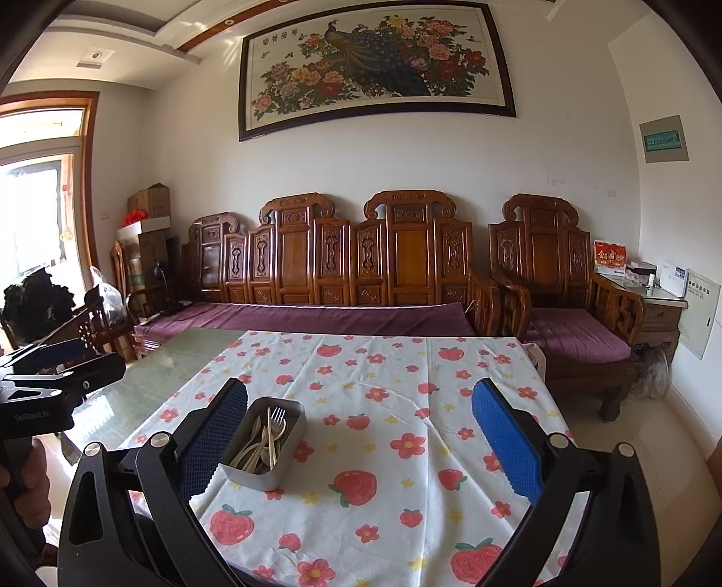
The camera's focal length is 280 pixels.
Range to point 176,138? 165.6 cm
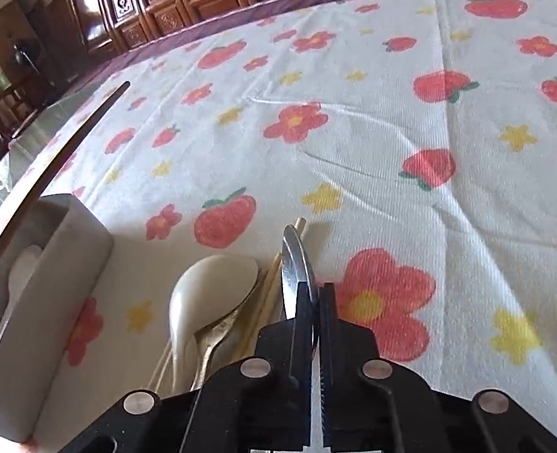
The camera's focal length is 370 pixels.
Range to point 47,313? 23.0 cm
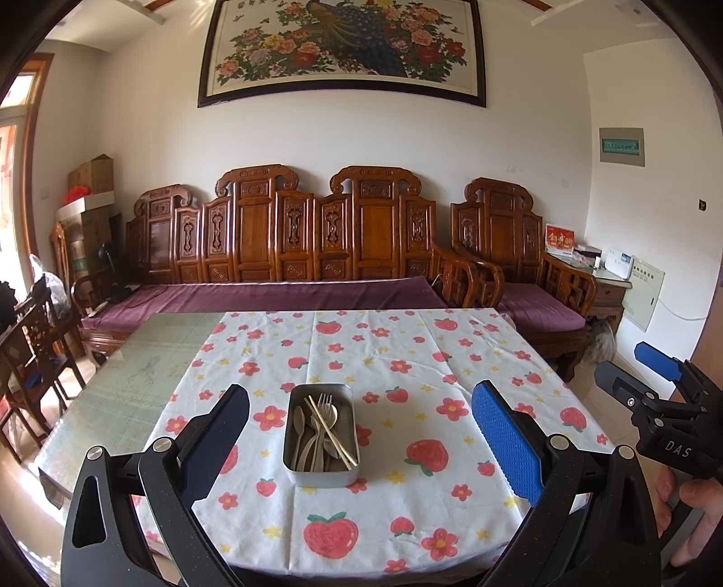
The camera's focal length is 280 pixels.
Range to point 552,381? 60.0 cm
